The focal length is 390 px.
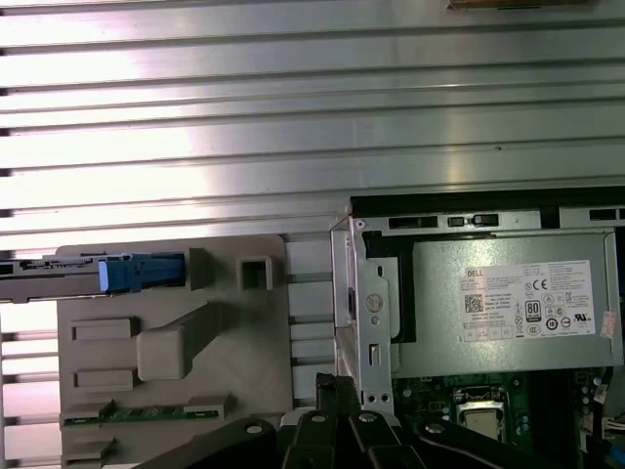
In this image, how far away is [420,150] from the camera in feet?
1.249

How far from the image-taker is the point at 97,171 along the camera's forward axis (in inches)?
14.74

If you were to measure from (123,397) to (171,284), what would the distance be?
134 millimetres

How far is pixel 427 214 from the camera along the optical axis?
0.682 feet

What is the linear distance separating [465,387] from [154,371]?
27.2cm

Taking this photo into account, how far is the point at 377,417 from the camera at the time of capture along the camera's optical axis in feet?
0.363

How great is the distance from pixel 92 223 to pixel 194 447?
342 mm

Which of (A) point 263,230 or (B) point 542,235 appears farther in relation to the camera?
(A) point 263,230

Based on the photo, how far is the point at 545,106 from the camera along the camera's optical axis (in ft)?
1.262

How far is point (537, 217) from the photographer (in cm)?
21.0

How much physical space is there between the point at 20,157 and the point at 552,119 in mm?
528

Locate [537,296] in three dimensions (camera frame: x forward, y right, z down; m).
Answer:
(0.218, 0.128, 0.032)

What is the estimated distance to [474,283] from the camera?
217 millimetres

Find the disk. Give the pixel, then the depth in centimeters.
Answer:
(59, 277), 21.7 centimeters

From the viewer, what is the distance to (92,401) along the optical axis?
356mm

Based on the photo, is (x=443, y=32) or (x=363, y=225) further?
(x=443, y=32)

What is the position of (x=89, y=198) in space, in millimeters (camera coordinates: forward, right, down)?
(373, -218, -39)

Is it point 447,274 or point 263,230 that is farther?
point 263,230
